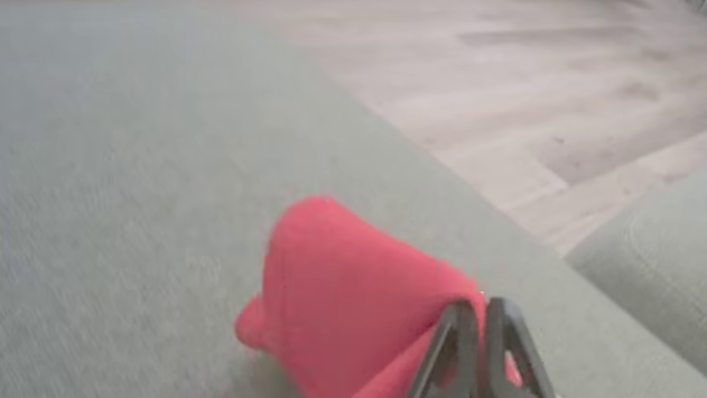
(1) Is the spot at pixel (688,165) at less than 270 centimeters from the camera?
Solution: Yes.
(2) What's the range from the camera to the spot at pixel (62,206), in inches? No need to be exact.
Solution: The camera is 12 inches from the spot at pixel (62,206).
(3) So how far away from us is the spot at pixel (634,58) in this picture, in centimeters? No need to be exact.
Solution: That's 202 centimeters.
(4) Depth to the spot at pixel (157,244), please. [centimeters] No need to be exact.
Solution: Looks like 30 centimeters.
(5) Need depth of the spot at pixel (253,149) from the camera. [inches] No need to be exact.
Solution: The camera is 15 inches from the spot at pixel (253,149).
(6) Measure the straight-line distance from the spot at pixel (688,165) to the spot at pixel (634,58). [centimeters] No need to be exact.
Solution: They're about 80 centimeters apart.
